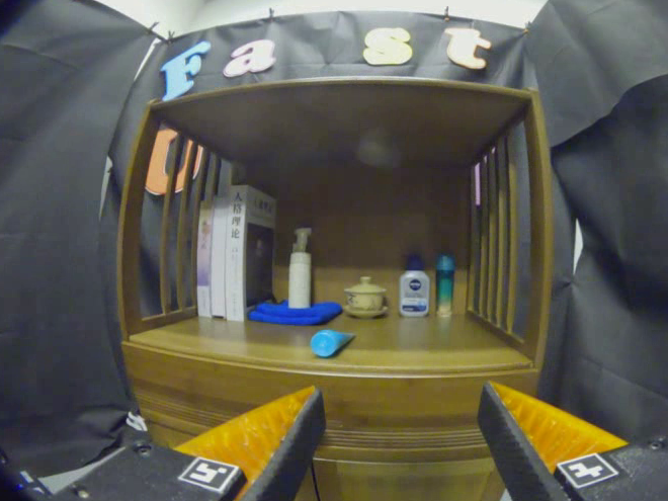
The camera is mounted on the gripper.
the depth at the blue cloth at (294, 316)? The camera is 55.5cm from the blue cloth at (294, 316).
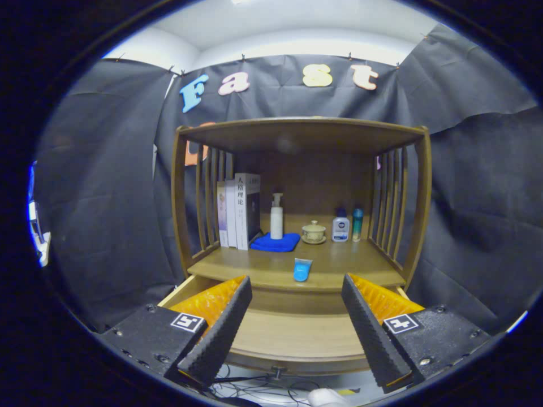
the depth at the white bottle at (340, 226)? The camera is 60.5cm from the white bottle at (340, 226).
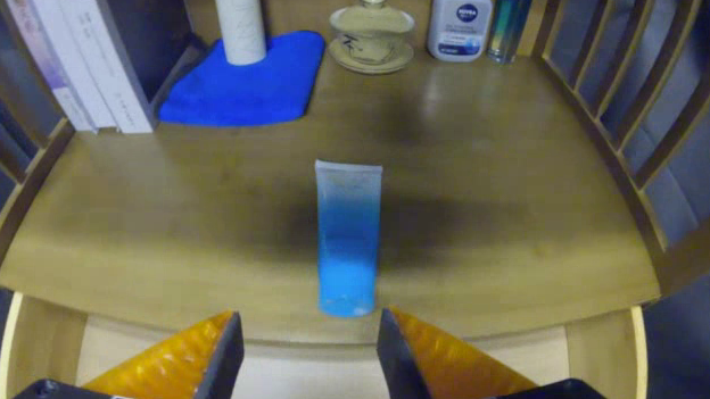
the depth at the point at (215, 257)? The camera is 22.4cm from the point at (215, 257).
